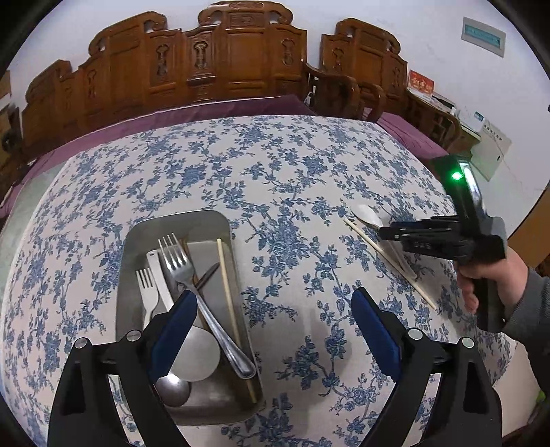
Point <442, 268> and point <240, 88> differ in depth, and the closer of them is point <442, 268>.
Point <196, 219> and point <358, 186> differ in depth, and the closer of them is point <196, 219>.
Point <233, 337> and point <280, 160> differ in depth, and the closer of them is point <233, 337>.
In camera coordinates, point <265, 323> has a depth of 207 mm.
